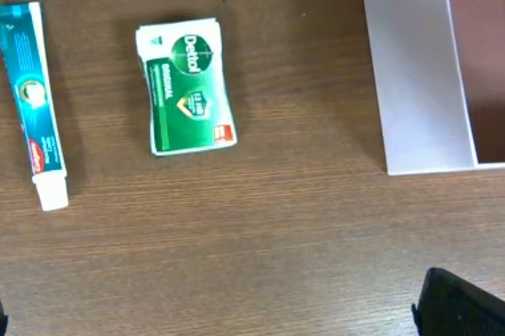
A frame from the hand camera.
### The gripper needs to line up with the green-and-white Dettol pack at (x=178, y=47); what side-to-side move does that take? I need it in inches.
0.9 inches to the left

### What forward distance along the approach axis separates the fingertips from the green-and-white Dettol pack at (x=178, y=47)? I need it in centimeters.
20.9 centimeters

